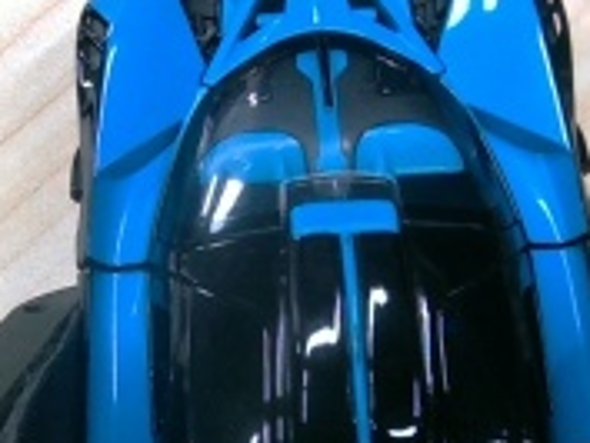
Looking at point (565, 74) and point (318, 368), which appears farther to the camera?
point (565, 74)

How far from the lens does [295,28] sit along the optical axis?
93mm

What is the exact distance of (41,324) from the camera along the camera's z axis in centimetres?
8.0

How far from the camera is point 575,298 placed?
8.2 cm

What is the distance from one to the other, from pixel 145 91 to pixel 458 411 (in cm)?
5.3

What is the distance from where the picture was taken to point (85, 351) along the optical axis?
0.081 meters

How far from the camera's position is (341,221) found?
0.258 feet

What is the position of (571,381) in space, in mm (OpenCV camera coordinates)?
(30, 18, 80)

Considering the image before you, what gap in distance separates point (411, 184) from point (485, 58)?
20 millimetres

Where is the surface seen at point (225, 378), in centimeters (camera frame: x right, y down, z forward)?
(-0.7, 1.7, 7.5)

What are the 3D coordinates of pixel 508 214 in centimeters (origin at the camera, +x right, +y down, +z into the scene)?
(2.5, -0.1, 8.5)

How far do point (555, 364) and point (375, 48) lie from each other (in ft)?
0.144

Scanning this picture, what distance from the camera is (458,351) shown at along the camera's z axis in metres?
0.077

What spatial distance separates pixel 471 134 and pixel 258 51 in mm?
28

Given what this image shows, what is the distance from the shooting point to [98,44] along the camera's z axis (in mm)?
93

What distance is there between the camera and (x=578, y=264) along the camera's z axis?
84 mm

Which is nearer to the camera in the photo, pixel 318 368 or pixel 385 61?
pixel 318 368

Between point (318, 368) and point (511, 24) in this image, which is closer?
point (318, 368)

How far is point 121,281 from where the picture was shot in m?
0.081
